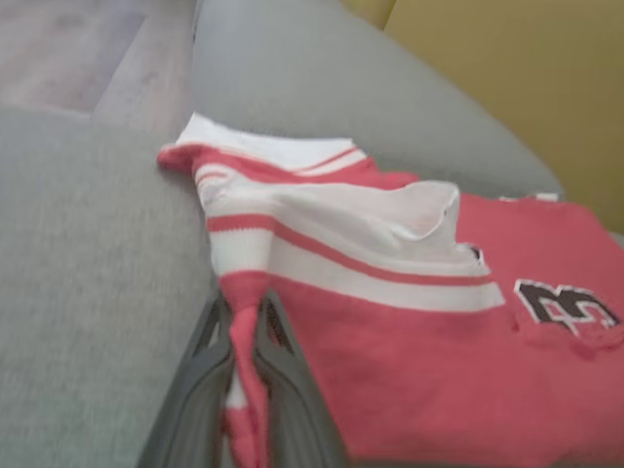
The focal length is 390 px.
Which of these is closer to the viewer: point <26, 71> or point <354, 46>? Answer: point <354, 46>
From this vantage point, how far off is point <582, 119> (metres)? Number only. Answer: 0.731
the depth at point <150, 313> (metres)? Number only. Answer: 0.138
Estimate depth: point <173, 55>. Report lengths in metres. Number only. Answer: 1.543
how far away is point <137, 426> from the camera in this shot
Report lengths in metres. Number only. Answer: 0.106
How much is the distance from point <150, 313> to point <137, 426> (metres)? Number only. Answer: 0.044
Find the real distance, not the image one, between point <354, 46> and point <26, 71>. Report lengths in metres. Number only. Answer: 0.942
What depth does the camera see point <492, 12> at (metres)? Number only. Answer: 0.988
